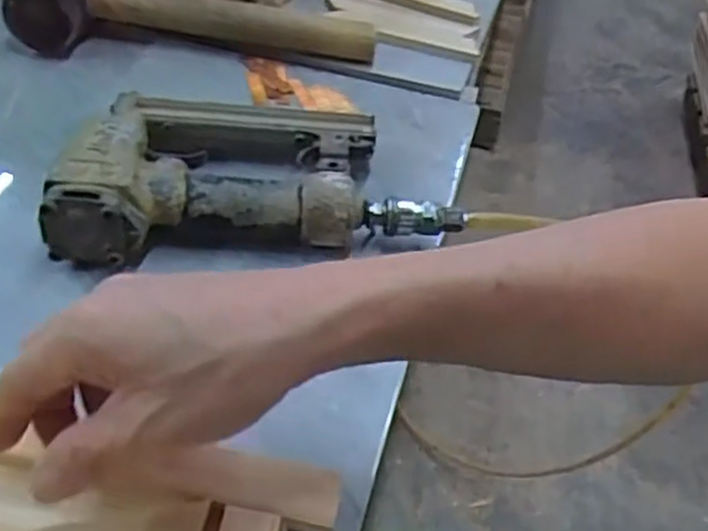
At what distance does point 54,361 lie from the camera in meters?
0.252

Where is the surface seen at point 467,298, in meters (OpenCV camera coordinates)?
(0.042, 0.012, 0.273)

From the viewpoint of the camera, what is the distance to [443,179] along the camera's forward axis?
1.680 ft

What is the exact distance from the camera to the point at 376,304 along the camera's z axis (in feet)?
0.845

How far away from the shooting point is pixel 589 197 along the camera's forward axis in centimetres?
168.9

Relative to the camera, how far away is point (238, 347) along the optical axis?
0.242 metres

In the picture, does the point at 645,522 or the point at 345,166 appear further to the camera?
the point at 645,522

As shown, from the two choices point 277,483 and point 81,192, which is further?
point 81,192

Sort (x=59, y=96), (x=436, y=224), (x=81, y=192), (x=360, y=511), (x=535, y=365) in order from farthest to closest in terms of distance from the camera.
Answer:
(x=59, y=96)
(x=436, y=224)
(x=81, y=192)
(x=360, y=511)
(x=535, y=365)

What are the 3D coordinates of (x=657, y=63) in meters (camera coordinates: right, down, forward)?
(0.825, -0.550, 2.014)

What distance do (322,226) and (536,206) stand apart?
1.314 metres

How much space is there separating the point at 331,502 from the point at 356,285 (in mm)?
107

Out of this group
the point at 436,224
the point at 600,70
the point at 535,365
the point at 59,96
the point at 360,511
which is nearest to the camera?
the point at 535,365

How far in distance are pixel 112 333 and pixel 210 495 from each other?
99mm

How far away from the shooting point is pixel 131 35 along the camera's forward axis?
1.919 ft

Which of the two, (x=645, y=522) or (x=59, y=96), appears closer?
(x=59, y=96)

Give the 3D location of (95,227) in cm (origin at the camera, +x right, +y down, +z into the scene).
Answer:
(-13.8, -2.0, 39.6)

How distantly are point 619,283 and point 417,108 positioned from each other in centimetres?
31.3

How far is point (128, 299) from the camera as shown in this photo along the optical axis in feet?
0.825

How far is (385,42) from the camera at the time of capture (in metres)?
0.613

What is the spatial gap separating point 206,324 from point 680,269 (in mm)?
184

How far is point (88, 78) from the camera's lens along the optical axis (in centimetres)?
55.2

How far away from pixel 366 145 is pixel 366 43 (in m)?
0.142
